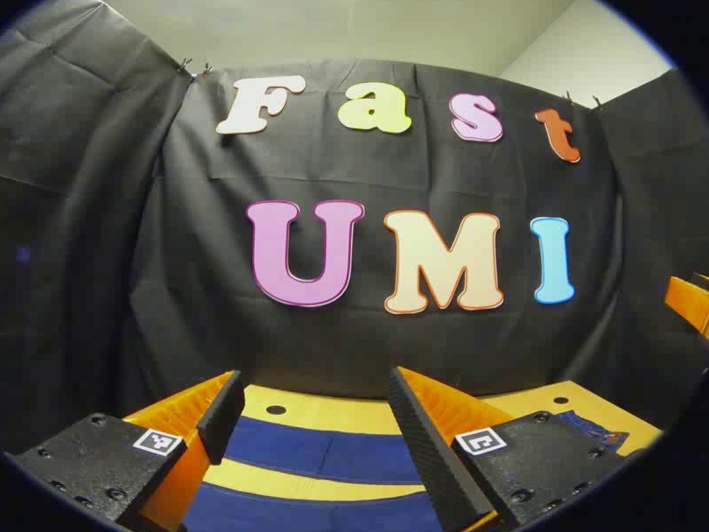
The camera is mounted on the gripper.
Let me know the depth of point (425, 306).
Looks like 77 centimeters.
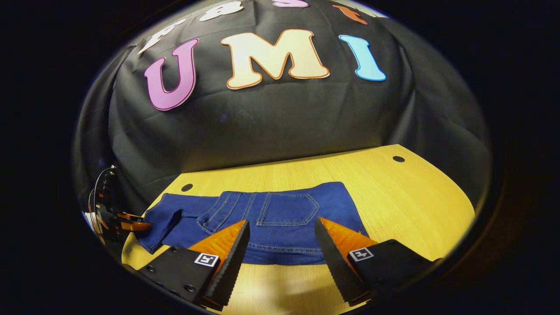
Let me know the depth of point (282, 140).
Looks like 51 centimeters.
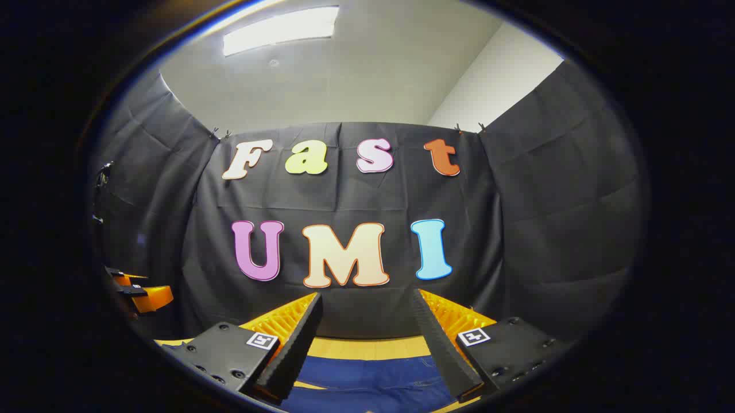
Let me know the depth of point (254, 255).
Looks like 71 centimeters.
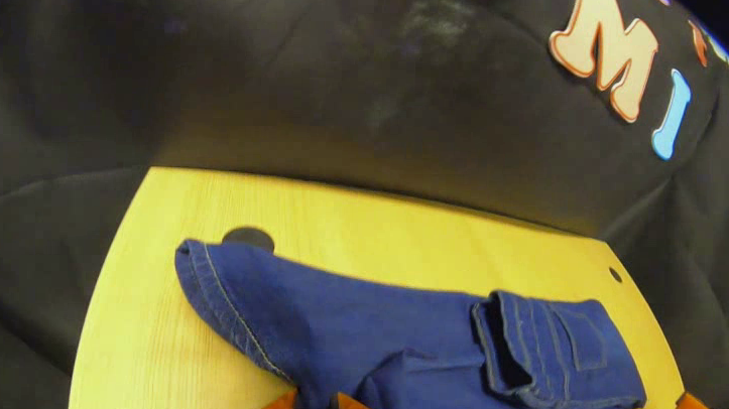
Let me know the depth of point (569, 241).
Looks like 60 centimeters.
